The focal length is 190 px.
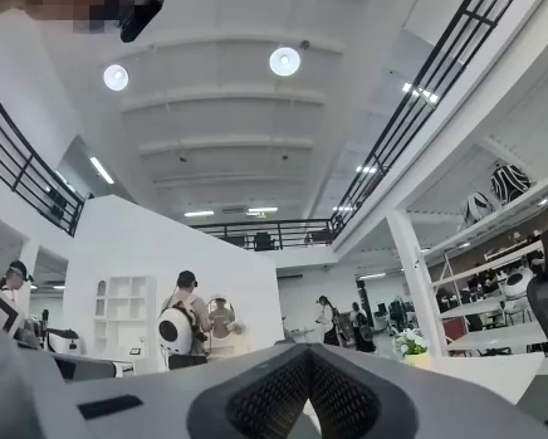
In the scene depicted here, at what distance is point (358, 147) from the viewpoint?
20.217 ft

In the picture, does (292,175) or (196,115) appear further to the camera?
(292,175)

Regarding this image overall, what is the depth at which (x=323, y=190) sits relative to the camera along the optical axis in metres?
6.426

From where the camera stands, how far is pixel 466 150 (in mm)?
1367

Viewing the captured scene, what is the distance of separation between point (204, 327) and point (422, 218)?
4.042 meters

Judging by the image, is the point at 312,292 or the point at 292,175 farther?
the point at 292,175

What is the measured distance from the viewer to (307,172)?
23.897 feet

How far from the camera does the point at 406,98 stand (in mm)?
2188

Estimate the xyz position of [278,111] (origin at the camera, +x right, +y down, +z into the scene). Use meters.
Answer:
(0.040, -3.100, 5.233)

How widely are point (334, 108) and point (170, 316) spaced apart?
5.600 meters

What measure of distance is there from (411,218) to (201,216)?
8365 mm

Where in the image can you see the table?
[504,367]

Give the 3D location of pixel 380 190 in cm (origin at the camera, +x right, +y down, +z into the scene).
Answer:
(161.6, -49.5, 265.0)

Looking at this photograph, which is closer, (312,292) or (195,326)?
(195,326)

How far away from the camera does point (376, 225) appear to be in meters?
2.922

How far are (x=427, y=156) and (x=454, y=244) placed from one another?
1.173 metres

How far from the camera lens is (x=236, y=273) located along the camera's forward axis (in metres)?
2.886

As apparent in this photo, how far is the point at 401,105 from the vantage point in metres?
2.309
